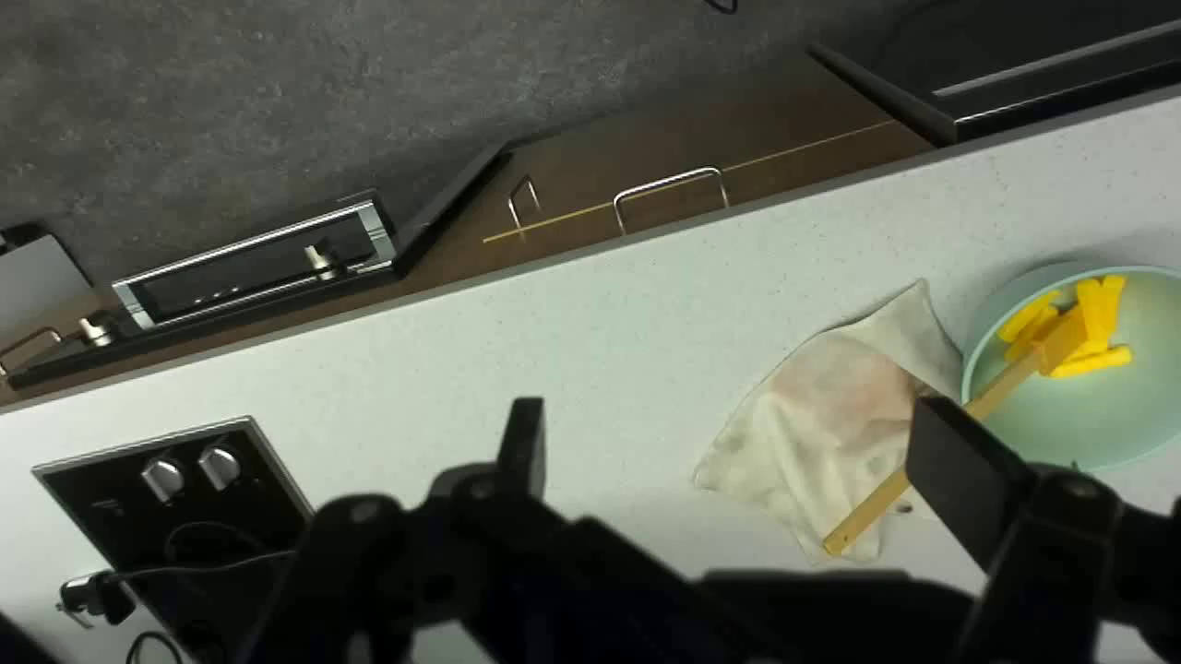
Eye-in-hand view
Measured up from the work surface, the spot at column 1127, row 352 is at 2.1 cm.
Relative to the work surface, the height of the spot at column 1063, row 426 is 3.1 cm.
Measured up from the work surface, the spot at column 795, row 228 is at 0.0 cm.
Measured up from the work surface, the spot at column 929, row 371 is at 2.5 cm.
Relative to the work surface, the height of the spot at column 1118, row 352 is 2.0 cm.
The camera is 53.0 cm above the work surface.
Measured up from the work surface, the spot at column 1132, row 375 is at 2.5 cm.
